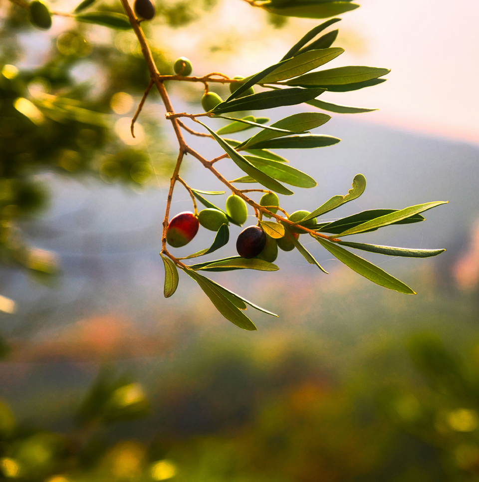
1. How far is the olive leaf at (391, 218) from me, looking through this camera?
Approximately 21.9 cm.
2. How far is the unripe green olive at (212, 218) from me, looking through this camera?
Approximately 24.6 cm.
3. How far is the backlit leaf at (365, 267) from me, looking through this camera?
Approximately 23.7 cm.
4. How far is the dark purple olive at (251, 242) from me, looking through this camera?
Approximately 23.1 cm.
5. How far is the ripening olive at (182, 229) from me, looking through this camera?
Approximately 25.0 cm.
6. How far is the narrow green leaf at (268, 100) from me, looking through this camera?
Approximately 22.0 cm.
